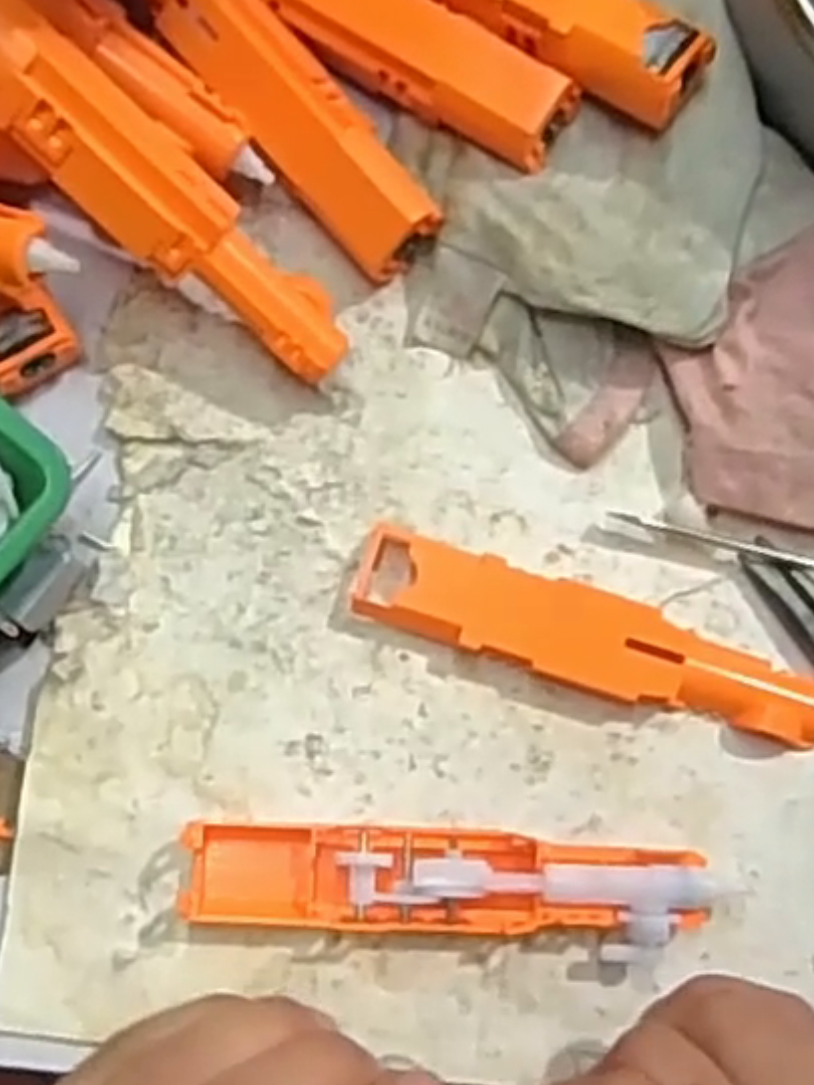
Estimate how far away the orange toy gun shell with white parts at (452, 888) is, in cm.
30.0
